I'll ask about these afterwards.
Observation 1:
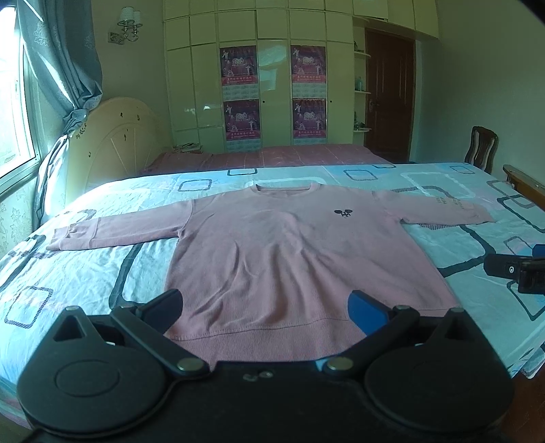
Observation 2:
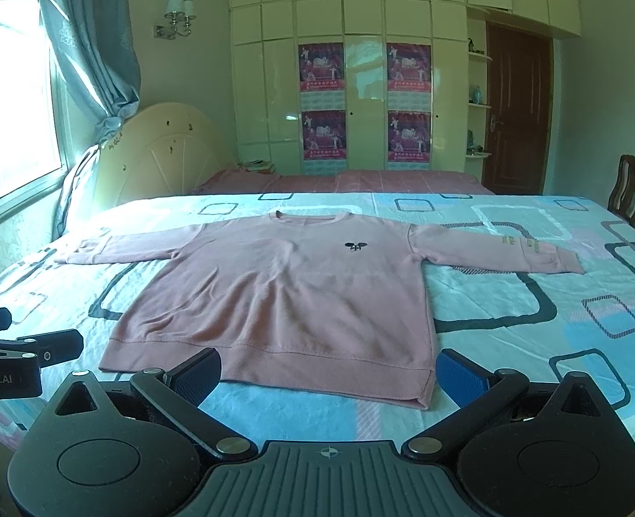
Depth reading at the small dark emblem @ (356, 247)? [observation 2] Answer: Somewhere near 65.3 centimetres.
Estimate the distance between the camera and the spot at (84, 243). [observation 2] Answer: 72.3 centimetres, roughly.
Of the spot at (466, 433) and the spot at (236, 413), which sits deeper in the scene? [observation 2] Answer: The spot at (236, 413), by depth.
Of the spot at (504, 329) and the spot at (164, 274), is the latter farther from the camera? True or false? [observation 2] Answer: true
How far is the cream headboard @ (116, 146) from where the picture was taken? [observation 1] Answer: It's roughly 132.2 centimetres from the lens.
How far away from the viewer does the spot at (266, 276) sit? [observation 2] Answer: It's about 56.1 centimetres away.
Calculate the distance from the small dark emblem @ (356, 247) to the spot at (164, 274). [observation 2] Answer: 38.2 centimetres
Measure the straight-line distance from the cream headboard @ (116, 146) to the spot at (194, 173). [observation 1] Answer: Roughly 84.6 centimetres.
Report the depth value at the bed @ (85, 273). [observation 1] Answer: It's roughly 41.1 centimetres from the lens.
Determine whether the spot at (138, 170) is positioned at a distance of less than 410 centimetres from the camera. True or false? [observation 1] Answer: true
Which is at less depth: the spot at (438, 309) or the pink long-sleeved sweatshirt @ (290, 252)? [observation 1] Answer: The spot at (438, 309).
